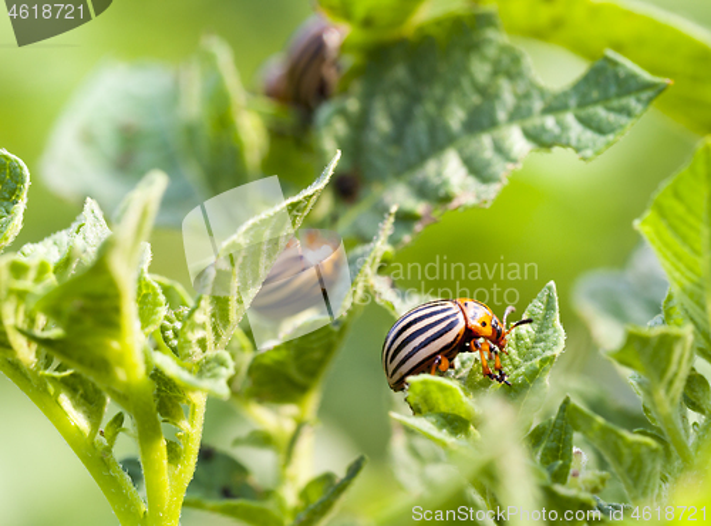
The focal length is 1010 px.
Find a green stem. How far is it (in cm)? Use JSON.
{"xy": [188, 451], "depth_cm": 6.6}
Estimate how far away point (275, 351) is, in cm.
8.2
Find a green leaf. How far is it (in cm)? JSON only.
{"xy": [467, 120], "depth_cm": 9.4}
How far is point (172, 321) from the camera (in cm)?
6.8
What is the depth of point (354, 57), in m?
0.104
